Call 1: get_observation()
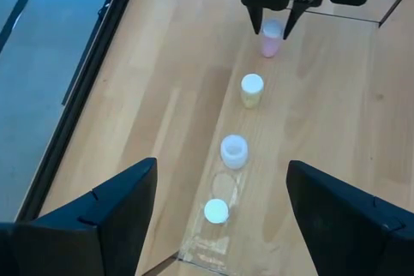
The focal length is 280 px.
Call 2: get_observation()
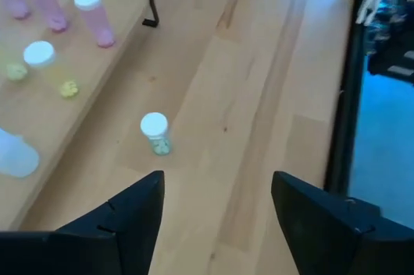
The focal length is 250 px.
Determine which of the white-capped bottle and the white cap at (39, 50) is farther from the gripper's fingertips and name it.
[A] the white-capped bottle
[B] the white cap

[B] the white cap

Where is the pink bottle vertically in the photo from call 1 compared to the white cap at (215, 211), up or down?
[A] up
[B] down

[A] up

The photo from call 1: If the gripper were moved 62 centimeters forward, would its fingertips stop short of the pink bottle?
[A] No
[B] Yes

[A] No

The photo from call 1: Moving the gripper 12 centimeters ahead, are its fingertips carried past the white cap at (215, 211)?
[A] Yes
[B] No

[B] No

